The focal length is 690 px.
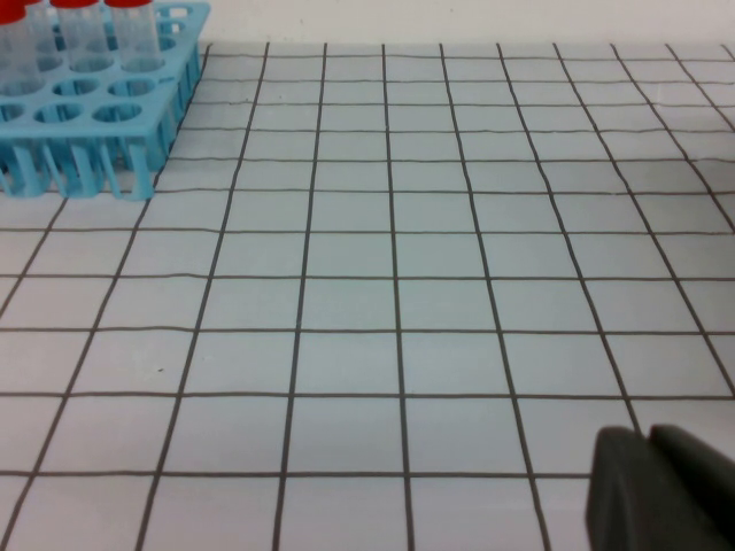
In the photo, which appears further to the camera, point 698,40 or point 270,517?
point 698,40

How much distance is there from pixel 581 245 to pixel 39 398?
0.885ft

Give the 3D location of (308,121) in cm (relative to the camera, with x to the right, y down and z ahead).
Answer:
(-3.4, -10.9, 45.9)

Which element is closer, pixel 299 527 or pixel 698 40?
pixel 299 527

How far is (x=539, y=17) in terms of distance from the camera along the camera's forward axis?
54.6 centimetres

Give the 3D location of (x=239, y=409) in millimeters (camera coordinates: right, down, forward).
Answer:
(-49, 51, 282)

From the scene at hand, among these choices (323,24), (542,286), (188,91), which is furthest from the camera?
(323,24)

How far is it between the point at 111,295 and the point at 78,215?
0.235ft

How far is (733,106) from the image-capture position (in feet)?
1.595

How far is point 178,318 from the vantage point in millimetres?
320

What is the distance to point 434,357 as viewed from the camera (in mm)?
306

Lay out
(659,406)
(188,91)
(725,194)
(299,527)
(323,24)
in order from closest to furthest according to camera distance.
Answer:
(299,527) < (659,406) < (725,194) < (188,91) < (323,24)

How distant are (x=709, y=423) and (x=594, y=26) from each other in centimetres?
37.8

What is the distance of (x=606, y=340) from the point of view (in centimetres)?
31.7

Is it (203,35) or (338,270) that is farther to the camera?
(203,35)

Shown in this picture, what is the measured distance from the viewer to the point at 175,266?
347 millimetres

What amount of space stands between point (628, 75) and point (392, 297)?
0.306m

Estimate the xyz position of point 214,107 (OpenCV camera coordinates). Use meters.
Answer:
(-0.098, -0.120, 0.469)

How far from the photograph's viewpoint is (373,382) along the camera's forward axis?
11.58 inches

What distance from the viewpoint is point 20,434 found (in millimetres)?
271

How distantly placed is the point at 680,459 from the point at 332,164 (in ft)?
1.124

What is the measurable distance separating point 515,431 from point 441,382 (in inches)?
1.43

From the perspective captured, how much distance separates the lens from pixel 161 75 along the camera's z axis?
1.312 feet
